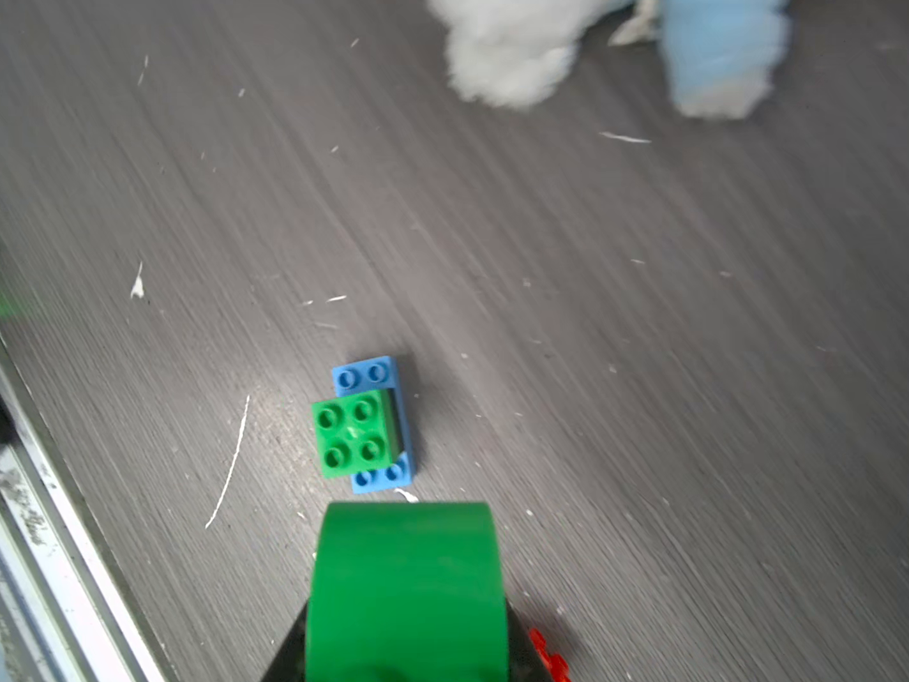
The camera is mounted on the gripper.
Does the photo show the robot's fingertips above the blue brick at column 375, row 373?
No.
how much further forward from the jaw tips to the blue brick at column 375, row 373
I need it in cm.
14.0 cm.
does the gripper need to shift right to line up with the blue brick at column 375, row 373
No.
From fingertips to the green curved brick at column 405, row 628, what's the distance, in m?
0.031 m.
